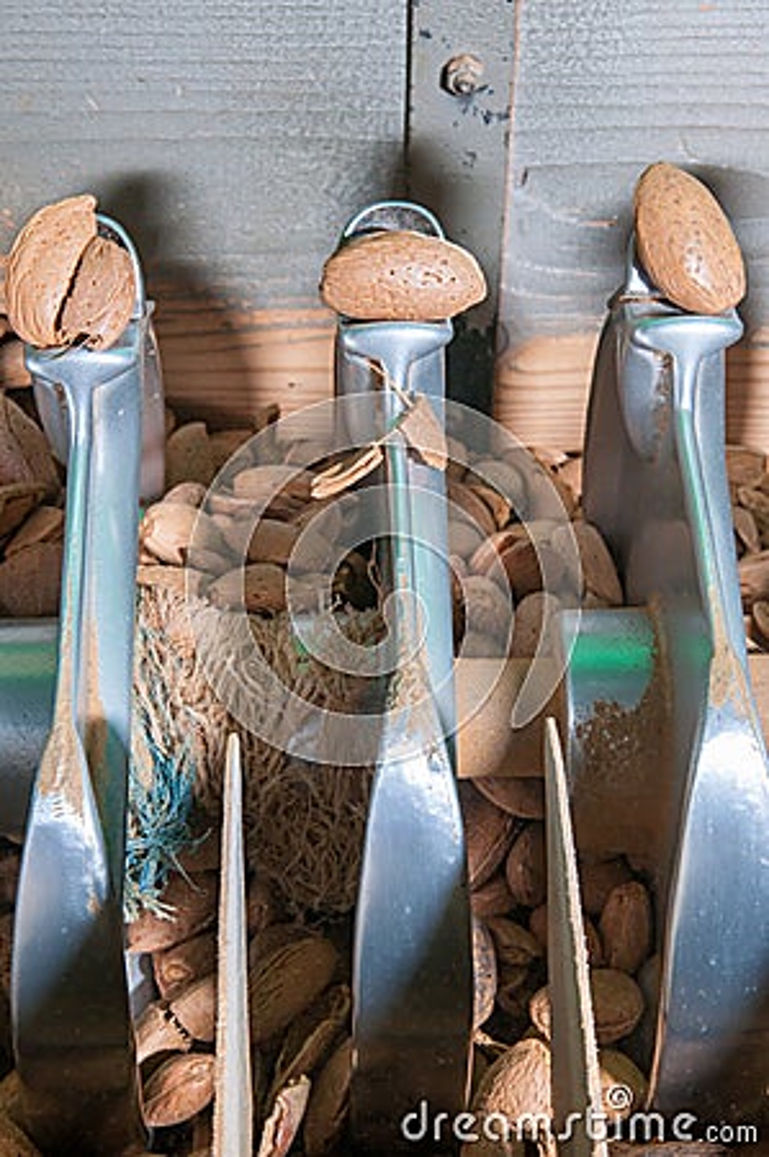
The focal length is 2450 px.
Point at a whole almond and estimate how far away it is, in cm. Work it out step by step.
Pixel: (402, 278)
Edges: (322, 276), (484, 281)
Apparent size = sqrt((484 - 322)^2 + (281 - 276)^2) = 162 px
Physical size ≈ 3.4 cm
Depth = focal length * physical size / apparent size = 2450 * 3.4 / 162 = 51.4 cm
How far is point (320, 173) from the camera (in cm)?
58.6
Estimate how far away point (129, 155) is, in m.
0.581
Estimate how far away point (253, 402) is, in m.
0.634
